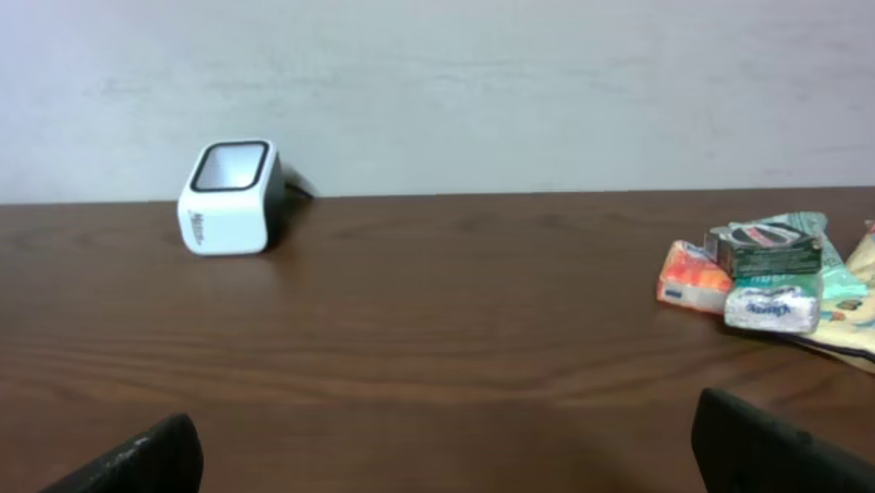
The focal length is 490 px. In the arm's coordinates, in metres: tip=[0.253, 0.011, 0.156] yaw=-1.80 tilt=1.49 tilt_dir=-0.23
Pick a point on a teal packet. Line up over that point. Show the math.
Teal packet: at (844, 286)
Going straight down, the gripper lands: below the picture
Error right in the picture: about 0.305 m
Error up in the picture: about 0.245 m
Picture right, in the arm's axes = (cos(yaw), sin(yaw)) = (cos(-1.80), sin(-1.80)) = (-0.227, -0.974)
Picture up, in the arm's axes = (-sin(yaw), cos(yaw)) = (0.974, -0.227)
Move = error right * picture right + error up * picture up = 0.305 * (-0.227, -0.974) + 0.245 * (0.974, -0.227) = (0.169, -0.353) m
New position = tip + move = (0.253, 0.011) + (0.169, -0.353) = (0.422, -0.342) m
Length of the move = sqrt(0.169^2 + (-0.353)^2) = 0.391 m
Lined up already (within 0.02 m)? 0.391 >= 0.02, so no
